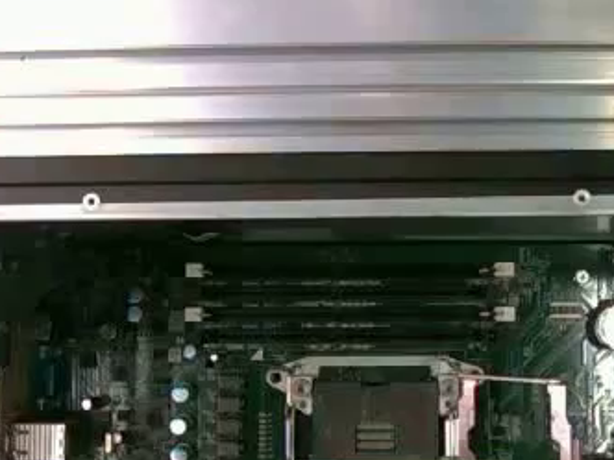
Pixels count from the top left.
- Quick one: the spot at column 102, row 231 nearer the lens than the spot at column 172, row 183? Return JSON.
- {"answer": false}
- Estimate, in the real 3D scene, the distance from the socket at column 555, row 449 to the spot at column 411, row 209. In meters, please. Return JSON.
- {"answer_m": 0.191}
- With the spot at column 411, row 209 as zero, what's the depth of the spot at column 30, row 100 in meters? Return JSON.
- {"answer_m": 0.190}
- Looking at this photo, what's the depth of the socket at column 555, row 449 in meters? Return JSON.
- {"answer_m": 0.332}
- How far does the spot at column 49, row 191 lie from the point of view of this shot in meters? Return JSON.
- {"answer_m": 0.213}
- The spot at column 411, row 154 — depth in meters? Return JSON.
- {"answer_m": 0.204}
